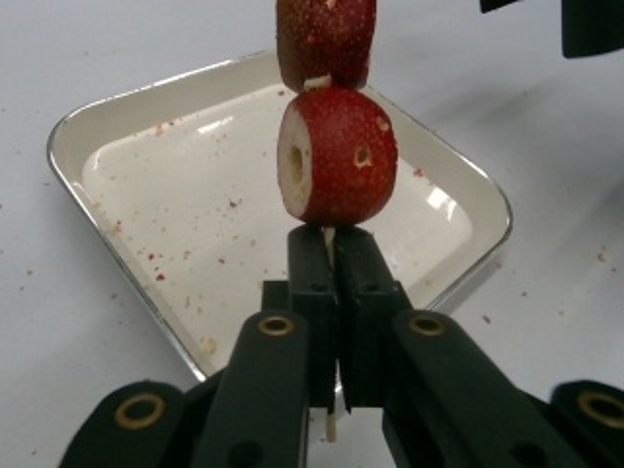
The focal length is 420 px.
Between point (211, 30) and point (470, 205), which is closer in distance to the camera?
point (470, 205)

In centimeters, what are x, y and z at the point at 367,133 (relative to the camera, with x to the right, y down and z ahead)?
(1.1, -2.0, 8.5)

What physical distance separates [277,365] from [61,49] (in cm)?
23.7

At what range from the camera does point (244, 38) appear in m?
0.261

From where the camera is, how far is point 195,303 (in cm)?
14.4

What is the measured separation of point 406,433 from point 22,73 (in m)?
0.237

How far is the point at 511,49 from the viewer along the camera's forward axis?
1.062ft

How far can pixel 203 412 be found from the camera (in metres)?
0.064

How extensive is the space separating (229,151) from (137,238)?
0.061 m

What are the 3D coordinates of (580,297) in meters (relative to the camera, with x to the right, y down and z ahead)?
(0.113, 0.027, 0.186)

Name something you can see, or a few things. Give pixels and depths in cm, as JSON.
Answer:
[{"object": "stick", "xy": [328, 242], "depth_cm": 9.7}, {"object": "tray", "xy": [192, 195], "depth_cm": 17.2}, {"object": "lowest slice", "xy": [338, 156], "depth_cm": 8.4}]

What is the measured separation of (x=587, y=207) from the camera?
22.5 cm

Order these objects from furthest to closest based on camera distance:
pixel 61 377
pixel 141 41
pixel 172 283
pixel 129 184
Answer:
pixel 141 41
pixel 129 184
pixel 172 283
pixel 61 377

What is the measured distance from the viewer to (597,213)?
22.4cm

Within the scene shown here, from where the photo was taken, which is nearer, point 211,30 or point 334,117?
point 334,117

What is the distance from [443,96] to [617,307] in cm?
14.8

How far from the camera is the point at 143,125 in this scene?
18.9 centimetres

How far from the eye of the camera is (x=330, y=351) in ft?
0.256
